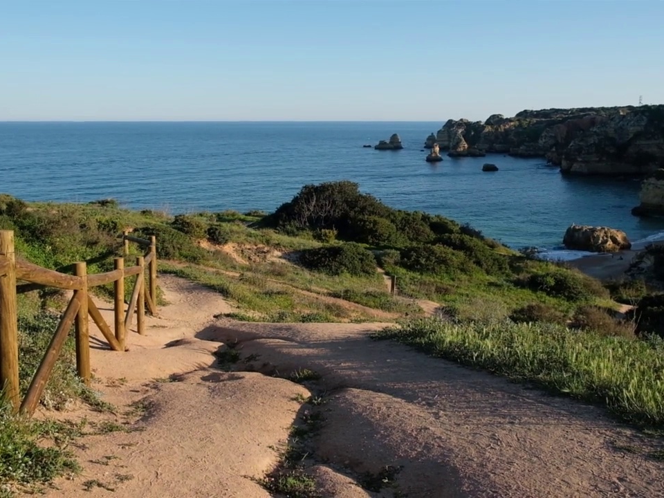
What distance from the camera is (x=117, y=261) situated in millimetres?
10688

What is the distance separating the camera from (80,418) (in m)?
6.20

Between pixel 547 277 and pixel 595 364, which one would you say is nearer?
pixel 595 364

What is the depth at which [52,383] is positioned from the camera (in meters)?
6.16

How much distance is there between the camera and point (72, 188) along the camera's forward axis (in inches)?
2603

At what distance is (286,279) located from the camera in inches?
825

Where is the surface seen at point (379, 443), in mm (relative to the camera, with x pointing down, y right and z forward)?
(1821, 442, 6238)

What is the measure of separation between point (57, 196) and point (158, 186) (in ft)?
43.2

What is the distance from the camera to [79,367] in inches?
291

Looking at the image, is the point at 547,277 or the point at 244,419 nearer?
the point at 244,419

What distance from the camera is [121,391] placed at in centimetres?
761

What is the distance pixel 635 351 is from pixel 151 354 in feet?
22.8

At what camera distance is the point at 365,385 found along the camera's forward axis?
26.8 ft

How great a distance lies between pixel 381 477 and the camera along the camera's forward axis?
5.67 meters

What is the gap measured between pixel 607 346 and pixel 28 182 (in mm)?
71369

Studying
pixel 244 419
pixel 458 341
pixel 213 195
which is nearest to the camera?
pixel 244 419

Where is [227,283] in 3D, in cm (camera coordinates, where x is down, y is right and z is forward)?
(96, -286, 1804)

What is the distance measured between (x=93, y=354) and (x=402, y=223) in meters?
23.7

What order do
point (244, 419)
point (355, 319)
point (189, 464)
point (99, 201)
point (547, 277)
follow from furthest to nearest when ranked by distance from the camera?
point (99, 201) → point (547, 277) → point (355, 319) → point (244, 419) → point (189, 464)

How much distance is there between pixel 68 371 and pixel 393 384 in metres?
3.75

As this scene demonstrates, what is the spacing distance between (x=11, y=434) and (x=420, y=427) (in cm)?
368

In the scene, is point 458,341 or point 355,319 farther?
point 355,319

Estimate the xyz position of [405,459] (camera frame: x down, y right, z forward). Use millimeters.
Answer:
(1855, 647, 5863)
